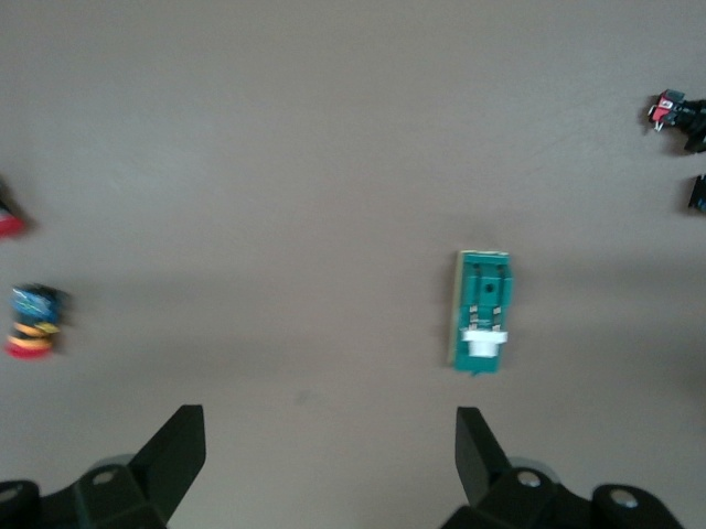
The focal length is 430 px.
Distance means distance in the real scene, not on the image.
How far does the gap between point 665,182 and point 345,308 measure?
1.125ft

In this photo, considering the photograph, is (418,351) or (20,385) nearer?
(418,351)

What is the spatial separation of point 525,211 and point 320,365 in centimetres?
26.8

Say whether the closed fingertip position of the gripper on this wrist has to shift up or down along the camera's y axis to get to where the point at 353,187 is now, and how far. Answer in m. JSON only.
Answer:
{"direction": "up", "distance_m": 0.145}

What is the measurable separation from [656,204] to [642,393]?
0.200 meters

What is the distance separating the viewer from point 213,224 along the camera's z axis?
0.448 metres

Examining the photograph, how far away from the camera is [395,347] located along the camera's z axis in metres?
0.458

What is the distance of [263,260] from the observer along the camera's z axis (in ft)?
1.481

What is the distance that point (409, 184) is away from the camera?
432 millimetres

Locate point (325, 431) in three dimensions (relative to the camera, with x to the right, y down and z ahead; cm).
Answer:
(-3.4, 18.1, 47.5)

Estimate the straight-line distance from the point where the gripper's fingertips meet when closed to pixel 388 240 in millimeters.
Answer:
296

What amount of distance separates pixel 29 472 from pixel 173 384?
217mm

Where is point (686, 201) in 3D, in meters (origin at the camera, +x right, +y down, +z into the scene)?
(0.327, -0.068, 0.419)

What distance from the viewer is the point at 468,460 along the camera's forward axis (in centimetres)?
13.3

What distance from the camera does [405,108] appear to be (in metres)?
0.421

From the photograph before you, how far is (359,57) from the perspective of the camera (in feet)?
1.366

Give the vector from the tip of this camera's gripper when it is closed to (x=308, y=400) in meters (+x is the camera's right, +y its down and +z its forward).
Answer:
(-0.043, 0.083, 0.307)

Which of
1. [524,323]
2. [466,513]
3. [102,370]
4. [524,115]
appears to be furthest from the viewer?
[102,370]

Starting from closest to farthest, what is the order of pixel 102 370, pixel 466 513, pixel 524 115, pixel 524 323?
pixel 466 513 < pixel 524 115 < pixel 524 323 < pixel 102 370

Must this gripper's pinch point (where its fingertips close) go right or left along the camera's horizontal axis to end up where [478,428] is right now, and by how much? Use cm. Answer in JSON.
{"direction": "right", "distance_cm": 4.8}

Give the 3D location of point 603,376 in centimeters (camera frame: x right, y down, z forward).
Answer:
(26.3, 11.4, 45.1)

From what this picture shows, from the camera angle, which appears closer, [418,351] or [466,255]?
[466,255]

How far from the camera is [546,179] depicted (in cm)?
42.4

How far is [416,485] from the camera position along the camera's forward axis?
0.479 metres

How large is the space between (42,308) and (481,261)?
0.455 metres

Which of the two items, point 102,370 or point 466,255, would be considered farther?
point 102,370

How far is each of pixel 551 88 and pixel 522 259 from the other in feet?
0.552
